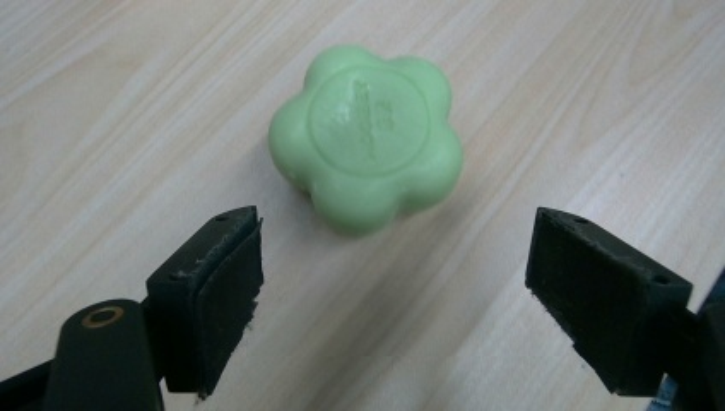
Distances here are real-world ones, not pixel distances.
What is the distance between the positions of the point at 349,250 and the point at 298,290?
2.4 centimetres

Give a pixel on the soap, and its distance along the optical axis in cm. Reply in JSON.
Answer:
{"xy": [368, 139], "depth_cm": 11.3}

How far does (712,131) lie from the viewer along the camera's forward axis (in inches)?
6.06

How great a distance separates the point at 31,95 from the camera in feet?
0.515

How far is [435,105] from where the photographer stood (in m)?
0.119

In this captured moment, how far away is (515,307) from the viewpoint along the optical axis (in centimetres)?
13.7

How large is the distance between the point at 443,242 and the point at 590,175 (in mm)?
67

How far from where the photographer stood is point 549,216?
0.088 meters

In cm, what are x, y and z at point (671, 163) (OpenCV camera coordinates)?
(12.7, -1.7, 15.0)

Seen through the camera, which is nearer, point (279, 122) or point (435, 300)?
point (279, 122)

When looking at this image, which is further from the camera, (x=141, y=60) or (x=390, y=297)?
(x=141, y=60)

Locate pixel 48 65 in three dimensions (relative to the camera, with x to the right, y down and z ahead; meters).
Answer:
(-0.136, -0.061, 0.161)

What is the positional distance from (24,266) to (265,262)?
0.092 meters

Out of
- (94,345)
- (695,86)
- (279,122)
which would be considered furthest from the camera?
(695,86)

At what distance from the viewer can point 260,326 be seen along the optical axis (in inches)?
5.34

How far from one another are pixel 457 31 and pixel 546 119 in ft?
0.180

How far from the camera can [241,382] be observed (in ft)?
0.431

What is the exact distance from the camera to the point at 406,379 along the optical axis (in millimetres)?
132
